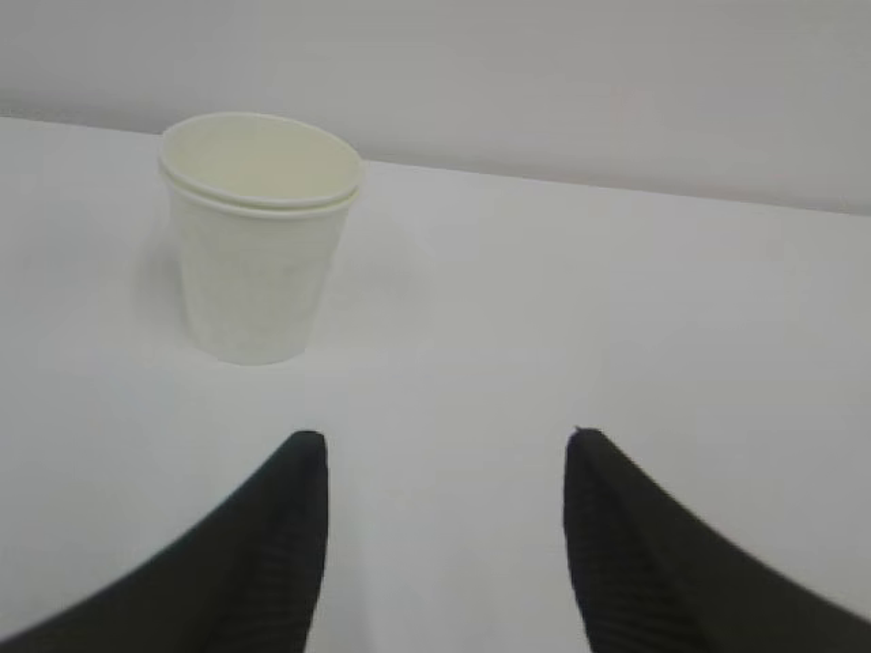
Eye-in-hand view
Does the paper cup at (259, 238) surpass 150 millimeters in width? no
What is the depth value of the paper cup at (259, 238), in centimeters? About 23.8 centimeters.
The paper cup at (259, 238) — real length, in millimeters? Estimated 103 millimeters.
